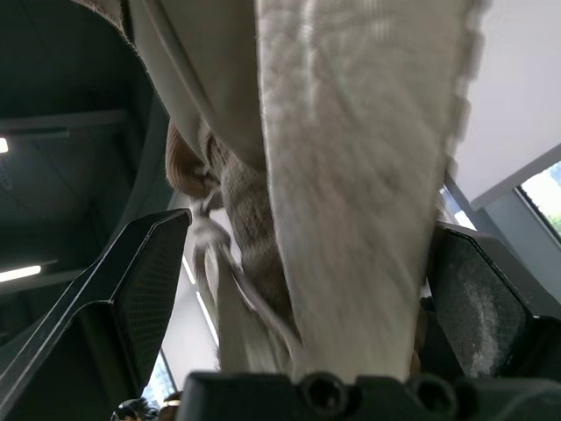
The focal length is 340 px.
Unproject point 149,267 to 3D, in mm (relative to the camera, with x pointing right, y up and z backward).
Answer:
(-29, -13, -76)

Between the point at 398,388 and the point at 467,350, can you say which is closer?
the point at 398,388

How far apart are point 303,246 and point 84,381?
0.165 ft

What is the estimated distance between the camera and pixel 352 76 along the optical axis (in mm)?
73

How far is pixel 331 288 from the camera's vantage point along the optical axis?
0.081 m

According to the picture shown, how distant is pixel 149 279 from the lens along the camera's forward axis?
76 millimetres

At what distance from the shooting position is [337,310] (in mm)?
82

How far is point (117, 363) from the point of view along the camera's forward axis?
67 mm

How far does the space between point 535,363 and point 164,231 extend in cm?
8.4

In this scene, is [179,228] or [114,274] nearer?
[114,274]

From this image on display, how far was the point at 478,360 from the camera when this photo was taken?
7.4cm

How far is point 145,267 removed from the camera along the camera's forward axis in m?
0.074

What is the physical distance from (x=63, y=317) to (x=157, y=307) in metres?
0.023

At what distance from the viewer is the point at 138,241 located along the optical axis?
0.250 ft

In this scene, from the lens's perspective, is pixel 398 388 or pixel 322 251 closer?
pixel 398 388

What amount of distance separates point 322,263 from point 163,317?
0.136 ft

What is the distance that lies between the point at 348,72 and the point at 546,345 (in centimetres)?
6.6

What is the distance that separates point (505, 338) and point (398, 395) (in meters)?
0.033

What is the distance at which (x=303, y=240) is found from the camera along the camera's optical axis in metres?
0.078

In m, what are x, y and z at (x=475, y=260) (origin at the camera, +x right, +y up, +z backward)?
(0.044, -0.012, -0.075)

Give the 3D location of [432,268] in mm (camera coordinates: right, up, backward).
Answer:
(38, -15, -85)
